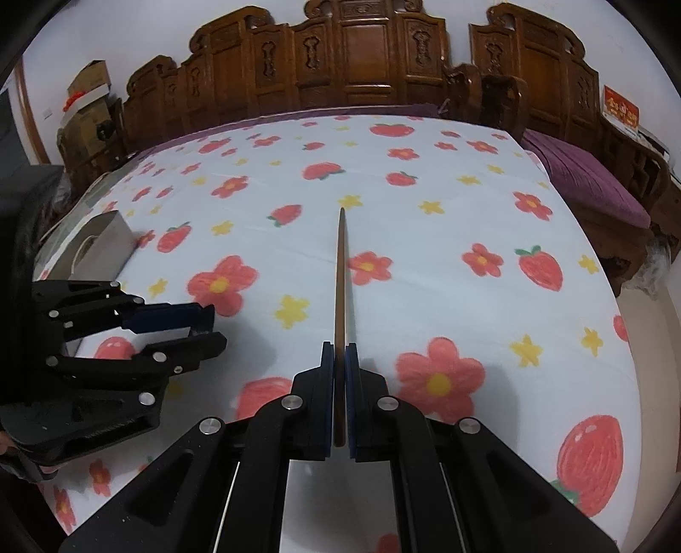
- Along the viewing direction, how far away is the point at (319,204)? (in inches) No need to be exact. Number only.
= 10
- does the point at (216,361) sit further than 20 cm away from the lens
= No.
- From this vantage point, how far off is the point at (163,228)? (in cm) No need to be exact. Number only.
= 28
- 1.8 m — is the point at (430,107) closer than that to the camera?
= Yes.
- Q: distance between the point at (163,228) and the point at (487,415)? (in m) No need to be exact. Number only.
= 0.39
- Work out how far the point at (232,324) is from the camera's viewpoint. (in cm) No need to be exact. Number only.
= 18
